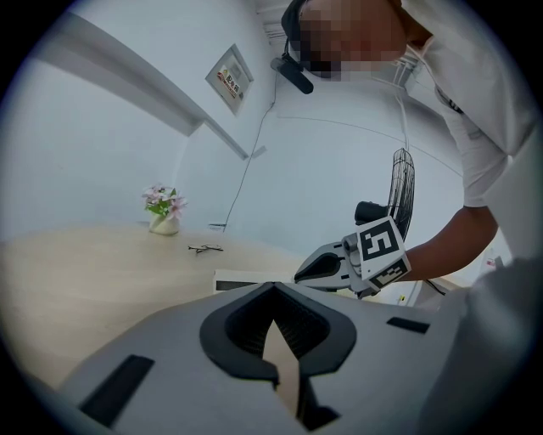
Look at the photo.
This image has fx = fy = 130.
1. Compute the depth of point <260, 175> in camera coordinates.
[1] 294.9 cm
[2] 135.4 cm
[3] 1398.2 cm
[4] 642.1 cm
2
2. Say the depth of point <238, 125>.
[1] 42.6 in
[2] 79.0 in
1
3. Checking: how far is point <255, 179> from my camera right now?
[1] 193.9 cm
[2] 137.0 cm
2
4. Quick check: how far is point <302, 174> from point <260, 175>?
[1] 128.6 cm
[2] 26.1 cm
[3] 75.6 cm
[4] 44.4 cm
4
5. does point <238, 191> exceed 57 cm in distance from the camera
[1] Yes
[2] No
1
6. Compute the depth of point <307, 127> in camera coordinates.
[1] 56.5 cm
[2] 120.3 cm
2
